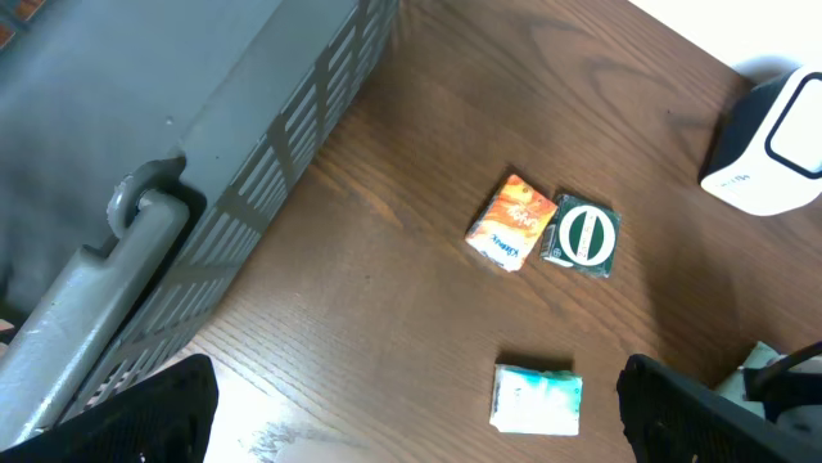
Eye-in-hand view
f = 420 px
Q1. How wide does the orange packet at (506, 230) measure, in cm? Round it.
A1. I'd estimate 5 cm.

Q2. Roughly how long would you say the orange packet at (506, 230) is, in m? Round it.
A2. Looks like 0.07 m.

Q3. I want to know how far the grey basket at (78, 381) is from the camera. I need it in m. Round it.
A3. 0.14 m or so.

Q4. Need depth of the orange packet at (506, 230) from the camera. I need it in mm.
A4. It's about 369 mm away.

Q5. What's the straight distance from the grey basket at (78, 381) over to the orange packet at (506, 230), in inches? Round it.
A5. My estimate is 12 in.

